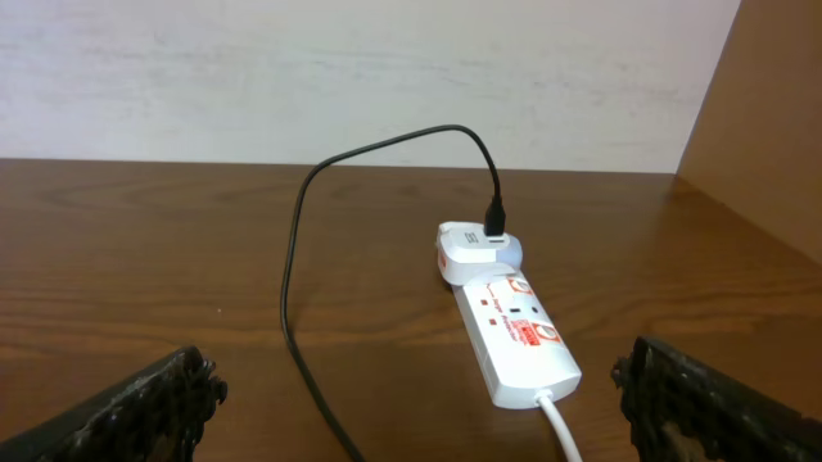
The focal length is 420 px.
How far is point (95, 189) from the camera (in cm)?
48.6
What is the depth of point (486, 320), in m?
0.312
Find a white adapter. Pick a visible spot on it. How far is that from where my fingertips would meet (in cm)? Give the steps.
Where the fingertips would meet: at (406, 382), depth ≈ 9.5 cm
White adapter: at (532, 372), depth ≈ 27.2 cm
Ahead = object depth - fingertip depth = 27.2 - 9.5 = 17.7 cm
Right of the fingertips ≈ 8.2 cm
Down from the fingertips ≈ 5.9 cm
Distance = sqrt(ahead^2 + right^2 + down^2) = sqrt(17.7^2 + 8.2^2 + 5.9^2) = 20.4 cm
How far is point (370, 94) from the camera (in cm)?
56.9
